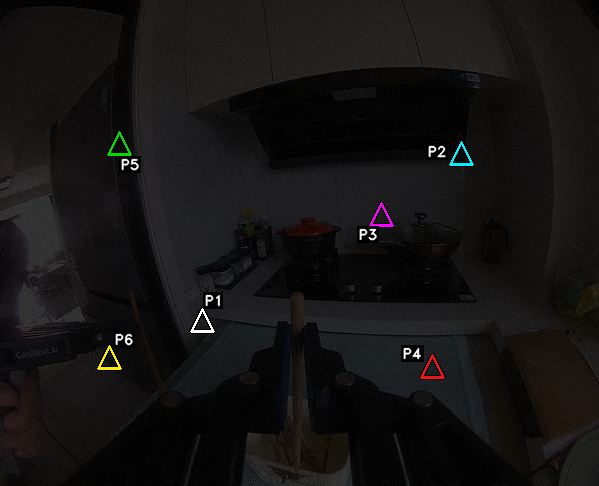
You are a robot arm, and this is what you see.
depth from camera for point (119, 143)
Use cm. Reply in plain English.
It's 69.2cm away.
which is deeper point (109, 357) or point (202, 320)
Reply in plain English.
Point (109, 357), by depth.
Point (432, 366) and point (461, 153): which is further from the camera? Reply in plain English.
Point (461, 153) is further away.
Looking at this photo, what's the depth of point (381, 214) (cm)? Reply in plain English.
About 114.9cm from the camera.
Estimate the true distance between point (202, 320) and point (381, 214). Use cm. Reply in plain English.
91.5cm or so.
